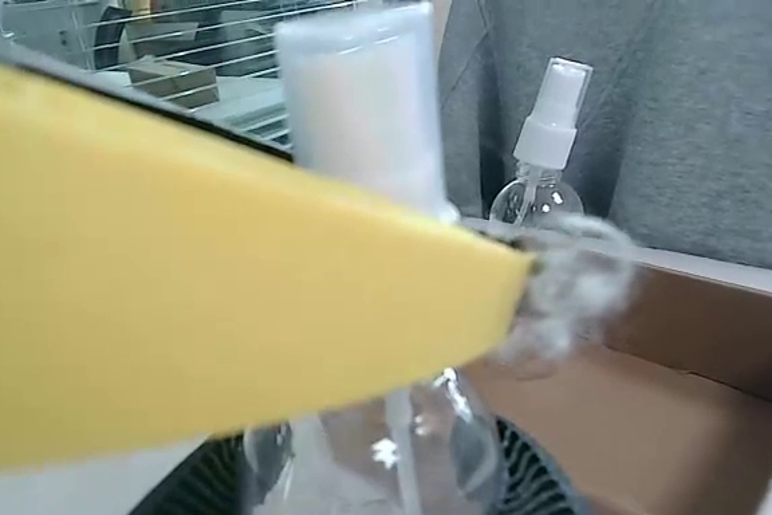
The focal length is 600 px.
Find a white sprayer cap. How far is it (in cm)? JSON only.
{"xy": [548, 130], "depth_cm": 26.0}
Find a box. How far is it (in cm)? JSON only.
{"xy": [668, 419], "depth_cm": 29.8}
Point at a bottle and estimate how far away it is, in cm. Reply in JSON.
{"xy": [536, 193], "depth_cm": 27.7}
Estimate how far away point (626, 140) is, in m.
0.453
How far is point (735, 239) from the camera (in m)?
0.405
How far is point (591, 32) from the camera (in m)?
0.437
